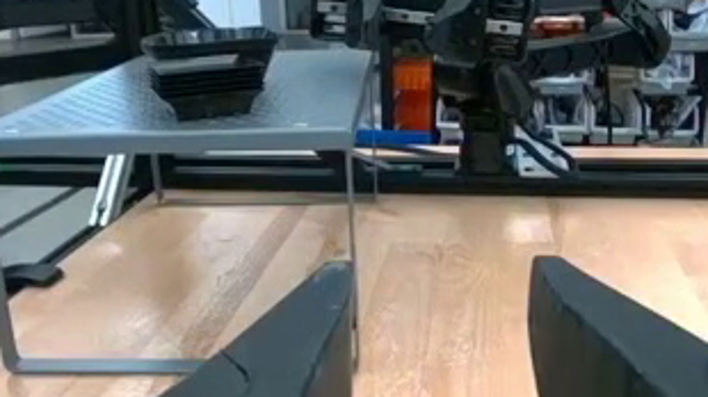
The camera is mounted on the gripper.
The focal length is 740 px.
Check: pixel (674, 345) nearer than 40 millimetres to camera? No.
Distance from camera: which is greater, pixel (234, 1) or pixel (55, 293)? Pixel (234, 1) is the farther one.
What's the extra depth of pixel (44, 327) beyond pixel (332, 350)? I'd say 449 millimetres.
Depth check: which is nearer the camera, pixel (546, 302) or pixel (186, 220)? Pixel (546, 302) is closest.
